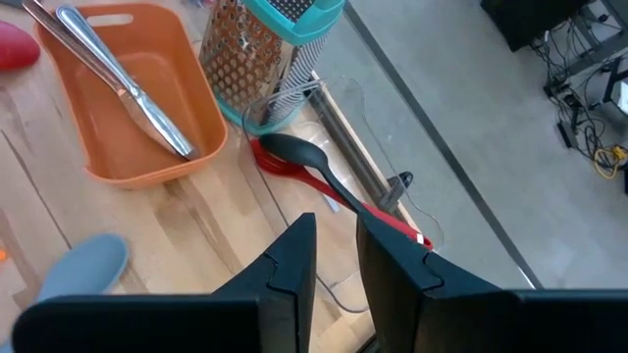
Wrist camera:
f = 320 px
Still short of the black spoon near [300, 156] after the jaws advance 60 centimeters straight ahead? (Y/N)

N

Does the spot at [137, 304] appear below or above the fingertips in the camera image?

Below

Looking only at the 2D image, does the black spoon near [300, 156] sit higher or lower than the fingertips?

Higher

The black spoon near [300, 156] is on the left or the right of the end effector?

Left

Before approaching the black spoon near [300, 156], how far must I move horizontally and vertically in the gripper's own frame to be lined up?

Left by 2.7 centimeters, down by 6.4 centimeters

